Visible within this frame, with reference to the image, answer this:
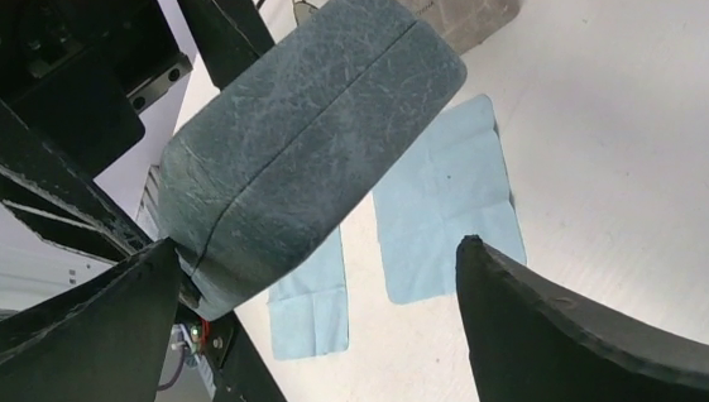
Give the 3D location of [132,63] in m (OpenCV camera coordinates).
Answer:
(-0.094, -0.058, 0.224)

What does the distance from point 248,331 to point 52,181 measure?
0.51 meters

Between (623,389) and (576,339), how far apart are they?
0.043 ft

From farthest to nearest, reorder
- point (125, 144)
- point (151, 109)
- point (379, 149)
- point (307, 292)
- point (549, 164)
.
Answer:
1. point (151, 109)
2. point (307, 292)
3. point (549, 164)
4. point (125, 144)
5. point (379, 149)

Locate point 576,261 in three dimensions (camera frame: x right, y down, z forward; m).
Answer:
(0.136, 0.037, 0.345)

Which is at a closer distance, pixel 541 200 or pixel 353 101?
pixel 353 101

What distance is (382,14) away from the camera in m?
0.12

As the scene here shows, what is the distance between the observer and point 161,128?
0.90m

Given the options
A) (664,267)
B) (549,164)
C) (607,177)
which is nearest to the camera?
(664,267)

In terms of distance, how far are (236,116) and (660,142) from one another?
0.936ft

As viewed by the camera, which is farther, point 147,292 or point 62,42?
point 62,42

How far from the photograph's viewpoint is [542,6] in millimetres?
374

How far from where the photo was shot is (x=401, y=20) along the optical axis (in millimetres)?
118

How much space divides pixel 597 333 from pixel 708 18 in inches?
11.27

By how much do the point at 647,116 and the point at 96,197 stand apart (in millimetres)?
295

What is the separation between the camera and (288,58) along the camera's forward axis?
4.29 inches

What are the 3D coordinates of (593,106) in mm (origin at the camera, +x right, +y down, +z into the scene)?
(146, -58, 342)

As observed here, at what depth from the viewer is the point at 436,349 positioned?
42.3cm

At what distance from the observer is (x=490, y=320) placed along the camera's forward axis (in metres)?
0.12

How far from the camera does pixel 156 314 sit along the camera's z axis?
12.3cm

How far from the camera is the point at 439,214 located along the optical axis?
430 millimetres

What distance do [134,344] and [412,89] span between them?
0.254 feet

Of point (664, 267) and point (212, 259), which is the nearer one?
point (212, 259)
